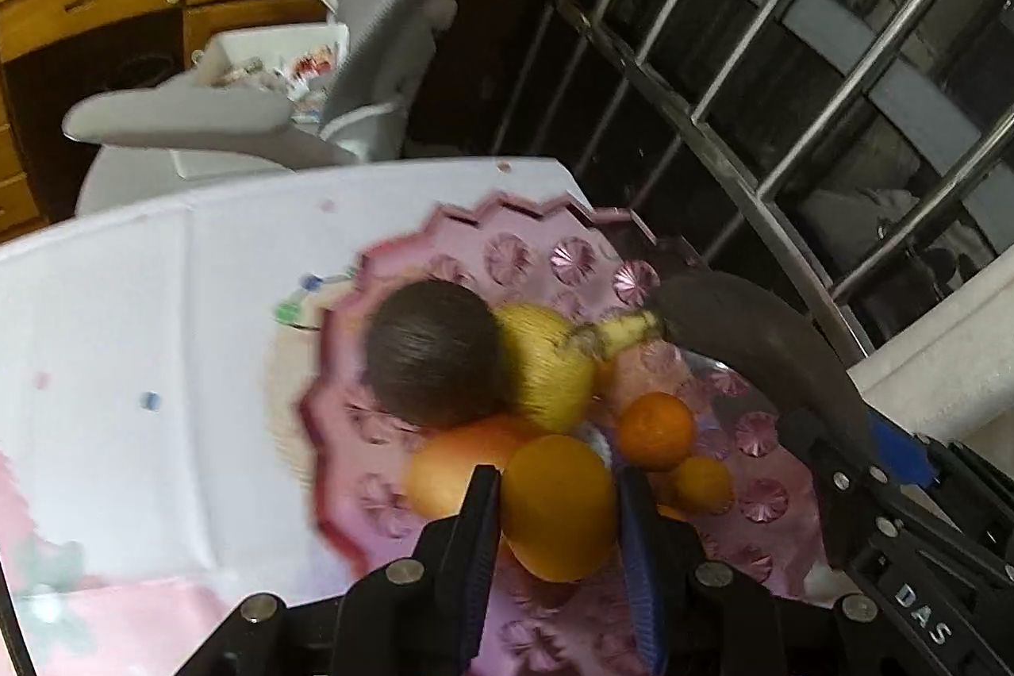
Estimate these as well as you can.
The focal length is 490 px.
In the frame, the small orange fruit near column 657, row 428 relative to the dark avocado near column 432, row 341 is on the right.
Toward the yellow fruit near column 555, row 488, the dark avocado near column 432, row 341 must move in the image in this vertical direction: down.
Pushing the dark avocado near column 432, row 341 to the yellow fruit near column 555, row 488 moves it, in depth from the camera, closer
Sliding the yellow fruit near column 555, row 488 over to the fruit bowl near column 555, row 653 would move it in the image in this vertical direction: down.
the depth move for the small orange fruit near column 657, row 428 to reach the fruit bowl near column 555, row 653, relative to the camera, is closer
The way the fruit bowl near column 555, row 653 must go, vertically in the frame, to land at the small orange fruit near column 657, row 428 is up.
